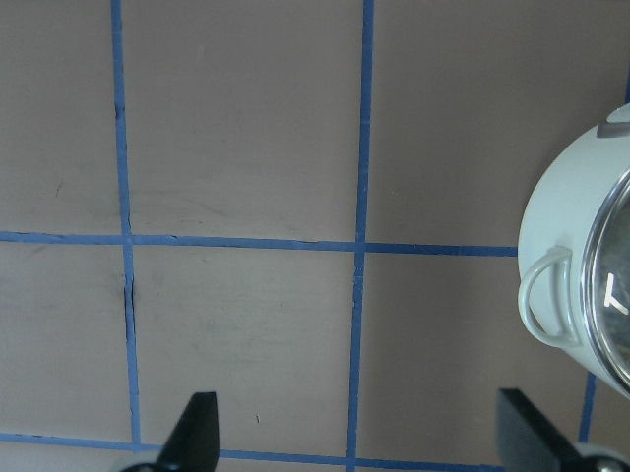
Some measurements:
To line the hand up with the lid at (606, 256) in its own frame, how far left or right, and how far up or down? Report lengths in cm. right by 19.4 and up by 2.7
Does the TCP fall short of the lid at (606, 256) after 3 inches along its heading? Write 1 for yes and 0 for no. 1
